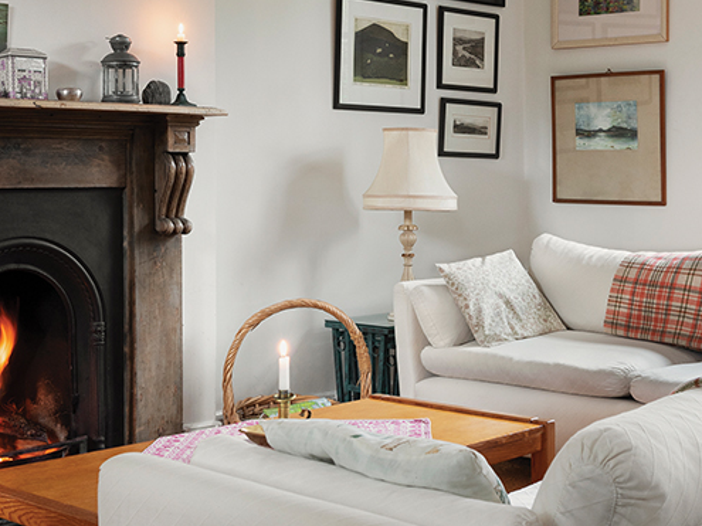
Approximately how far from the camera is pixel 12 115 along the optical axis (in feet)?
12.7

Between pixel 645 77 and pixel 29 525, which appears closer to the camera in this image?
pixel 29 525

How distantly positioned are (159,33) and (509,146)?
7.56ft

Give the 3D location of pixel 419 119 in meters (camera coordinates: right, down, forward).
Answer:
(0.32, -0.67, 5.69)

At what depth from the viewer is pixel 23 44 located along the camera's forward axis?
4052 millimetres

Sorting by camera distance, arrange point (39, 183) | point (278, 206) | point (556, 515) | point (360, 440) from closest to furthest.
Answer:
point (556, 515), point (360, 440), point (39, 183), point (278, 206)

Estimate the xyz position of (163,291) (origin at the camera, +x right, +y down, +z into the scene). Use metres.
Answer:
(-0.67, 0.10, 4.33)

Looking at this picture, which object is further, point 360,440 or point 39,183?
point 39,183

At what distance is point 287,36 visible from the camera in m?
5.09

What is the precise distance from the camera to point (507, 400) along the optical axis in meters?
4.40

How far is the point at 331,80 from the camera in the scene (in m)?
5.27

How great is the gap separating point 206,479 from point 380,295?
3.80m

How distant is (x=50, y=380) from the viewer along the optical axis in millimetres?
4306

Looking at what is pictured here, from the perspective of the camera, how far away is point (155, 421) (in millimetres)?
4302

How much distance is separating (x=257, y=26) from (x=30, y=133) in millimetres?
1307

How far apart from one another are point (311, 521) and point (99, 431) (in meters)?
2.81

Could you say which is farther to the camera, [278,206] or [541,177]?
[541,177]

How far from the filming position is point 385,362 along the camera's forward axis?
5056mm

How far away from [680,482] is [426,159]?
12.0 feet

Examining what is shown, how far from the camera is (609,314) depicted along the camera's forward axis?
4.76 meters

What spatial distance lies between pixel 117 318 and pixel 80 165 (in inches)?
21.9

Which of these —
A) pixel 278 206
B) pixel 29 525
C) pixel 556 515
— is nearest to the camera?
pixel 556 515

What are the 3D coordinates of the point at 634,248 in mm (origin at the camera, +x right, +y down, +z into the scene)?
(1375, -69, 5801)
